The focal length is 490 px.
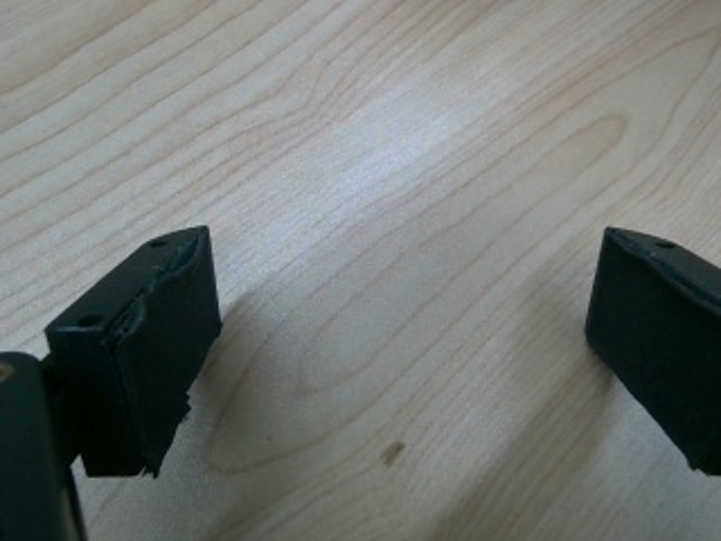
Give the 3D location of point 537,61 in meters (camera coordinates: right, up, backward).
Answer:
(0.050, 0.058, -0.135)

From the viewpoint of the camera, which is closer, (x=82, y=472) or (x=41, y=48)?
(x=82, y=472)

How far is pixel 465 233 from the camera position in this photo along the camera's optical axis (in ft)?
0.372

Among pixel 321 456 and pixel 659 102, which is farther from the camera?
pixel 659 102

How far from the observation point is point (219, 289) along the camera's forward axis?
0.358 feet

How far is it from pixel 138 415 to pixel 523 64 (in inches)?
5.05

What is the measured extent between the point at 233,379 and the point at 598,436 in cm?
7.4

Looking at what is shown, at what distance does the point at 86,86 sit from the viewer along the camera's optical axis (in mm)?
133

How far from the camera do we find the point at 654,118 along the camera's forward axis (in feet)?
0.417

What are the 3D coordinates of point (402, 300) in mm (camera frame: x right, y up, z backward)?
(9, -7, -107)

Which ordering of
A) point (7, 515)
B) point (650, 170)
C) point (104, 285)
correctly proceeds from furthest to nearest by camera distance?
1. point (650, 170)
2. point (104, 285)
3. point (7, 515)

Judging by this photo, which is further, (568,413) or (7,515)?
(568,413)

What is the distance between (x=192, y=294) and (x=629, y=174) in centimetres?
10.6

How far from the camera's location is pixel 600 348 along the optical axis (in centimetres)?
9.8

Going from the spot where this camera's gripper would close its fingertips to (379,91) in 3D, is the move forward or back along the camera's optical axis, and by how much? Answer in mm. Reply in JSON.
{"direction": "forward", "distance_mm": 24}

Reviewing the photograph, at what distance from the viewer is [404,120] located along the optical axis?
5.01 inches

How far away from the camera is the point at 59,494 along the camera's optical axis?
0.047 meters

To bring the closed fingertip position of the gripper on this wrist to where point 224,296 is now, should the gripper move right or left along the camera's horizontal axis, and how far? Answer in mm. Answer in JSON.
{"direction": "left", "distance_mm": 37}

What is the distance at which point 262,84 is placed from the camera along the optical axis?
0.437ft

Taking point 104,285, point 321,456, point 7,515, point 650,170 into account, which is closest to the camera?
point 7,515

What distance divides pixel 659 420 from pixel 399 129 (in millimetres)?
87

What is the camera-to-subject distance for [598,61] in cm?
13.5

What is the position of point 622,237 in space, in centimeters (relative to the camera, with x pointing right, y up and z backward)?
(4.6, 0.6, -8.5)

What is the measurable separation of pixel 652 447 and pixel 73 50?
0.175 m

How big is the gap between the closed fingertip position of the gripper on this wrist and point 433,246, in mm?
11

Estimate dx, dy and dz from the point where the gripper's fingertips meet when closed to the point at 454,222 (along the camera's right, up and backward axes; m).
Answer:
(0.015, 0.007, -0.007)
